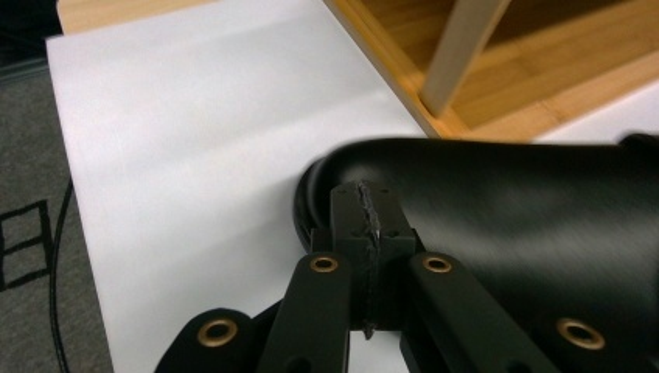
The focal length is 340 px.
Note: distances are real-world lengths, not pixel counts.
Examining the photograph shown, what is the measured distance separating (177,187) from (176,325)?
7.3 centimetres

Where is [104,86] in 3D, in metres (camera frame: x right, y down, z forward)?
(-0.145, -0.065, 0.215)

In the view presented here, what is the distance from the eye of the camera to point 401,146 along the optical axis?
0.16 metres

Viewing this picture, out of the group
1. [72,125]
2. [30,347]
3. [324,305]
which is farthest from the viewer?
[30,347]

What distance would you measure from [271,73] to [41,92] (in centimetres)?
124.3

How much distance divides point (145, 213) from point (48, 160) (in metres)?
1.07

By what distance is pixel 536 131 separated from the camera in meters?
0.21

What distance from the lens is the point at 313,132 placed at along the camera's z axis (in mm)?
208

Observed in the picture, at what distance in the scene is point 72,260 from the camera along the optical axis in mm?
822

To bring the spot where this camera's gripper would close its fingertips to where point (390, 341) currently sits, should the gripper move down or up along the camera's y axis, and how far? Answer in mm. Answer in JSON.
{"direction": "down", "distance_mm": 65}

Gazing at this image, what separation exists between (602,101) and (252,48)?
0.791ft

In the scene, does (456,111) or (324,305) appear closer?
(324,305)

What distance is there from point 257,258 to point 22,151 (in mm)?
1178

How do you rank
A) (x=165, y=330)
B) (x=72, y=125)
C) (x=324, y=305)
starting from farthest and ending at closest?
(x=72, y=125)
(x=165, y=330)
(x=324, y=305)

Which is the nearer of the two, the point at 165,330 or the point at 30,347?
the point at 165,330

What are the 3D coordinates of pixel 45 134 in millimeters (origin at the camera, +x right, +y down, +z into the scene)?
(-851, -157, 1003)

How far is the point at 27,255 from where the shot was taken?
0.84 meters

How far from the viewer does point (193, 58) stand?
23.0 centimetres

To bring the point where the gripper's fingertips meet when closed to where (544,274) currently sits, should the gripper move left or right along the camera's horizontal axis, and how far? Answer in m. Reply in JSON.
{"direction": "right", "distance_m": 0.063}

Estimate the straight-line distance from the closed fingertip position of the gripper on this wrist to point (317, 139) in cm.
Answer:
10.1

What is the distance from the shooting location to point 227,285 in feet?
0.54

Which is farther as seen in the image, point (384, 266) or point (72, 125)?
point (72, 125)

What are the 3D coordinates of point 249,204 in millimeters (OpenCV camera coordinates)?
(-44, 10, 185)

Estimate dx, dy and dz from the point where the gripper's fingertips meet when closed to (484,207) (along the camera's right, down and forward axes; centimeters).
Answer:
(5.3, 0.1, 2.4)

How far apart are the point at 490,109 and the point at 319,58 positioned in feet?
0.39

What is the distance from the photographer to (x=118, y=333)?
153 millimetres

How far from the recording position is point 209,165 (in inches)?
7.64
